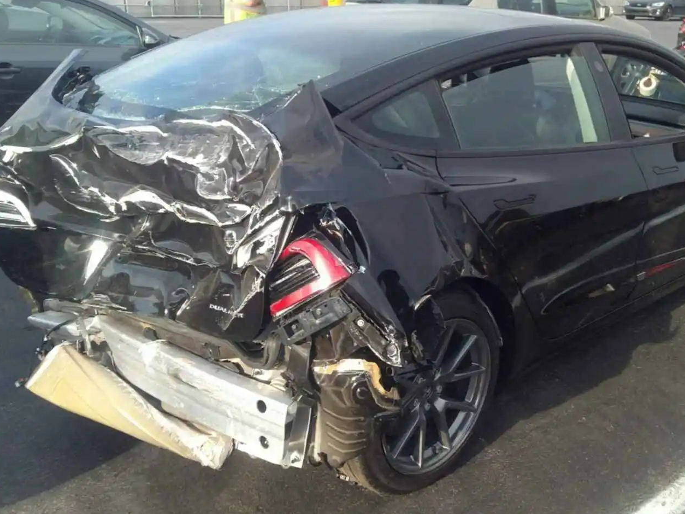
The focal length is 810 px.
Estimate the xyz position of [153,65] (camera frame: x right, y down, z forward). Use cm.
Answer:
(-82, -83, 358)

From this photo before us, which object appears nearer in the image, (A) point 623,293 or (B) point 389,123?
(B) point 389,123

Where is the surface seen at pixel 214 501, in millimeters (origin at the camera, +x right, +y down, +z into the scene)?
(-465, 895, 3045)

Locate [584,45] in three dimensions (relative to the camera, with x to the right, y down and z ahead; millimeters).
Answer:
(1095, -960, 3574)

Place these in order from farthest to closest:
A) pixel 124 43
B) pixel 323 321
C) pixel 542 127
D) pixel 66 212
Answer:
1. pixel 124 43
2. pixel 542 127
3. pixel 66 212
4. pixel 323 321

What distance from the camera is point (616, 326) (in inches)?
161

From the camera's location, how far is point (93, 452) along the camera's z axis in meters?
3.32

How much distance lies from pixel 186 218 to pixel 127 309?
16.6 inches

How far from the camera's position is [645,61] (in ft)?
12.8

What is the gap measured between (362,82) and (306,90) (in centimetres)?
33

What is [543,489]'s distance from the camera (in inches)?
123

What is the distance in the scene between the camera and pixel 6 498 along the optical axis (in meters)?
3.05

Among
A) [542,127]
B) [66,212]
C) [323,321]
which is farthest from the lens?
[542,127]

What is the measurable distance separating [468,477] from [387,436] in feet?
1.59

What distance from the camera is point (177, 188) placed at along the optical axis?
100 inches

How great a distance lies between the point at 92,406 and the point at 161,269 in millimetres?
607

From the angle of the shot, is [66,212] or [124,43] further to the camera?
[124,43]

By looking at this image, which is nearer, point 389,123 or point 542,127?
point 389,123

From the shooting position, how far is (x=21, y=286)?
3197 millimetres

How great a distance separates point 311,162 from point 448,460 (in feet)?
4.45

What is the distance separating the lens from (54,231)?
9.63 feet

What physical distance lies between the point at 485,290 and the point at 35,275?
1.66 metres

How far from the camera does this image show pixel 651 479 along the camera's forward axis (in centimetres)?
318
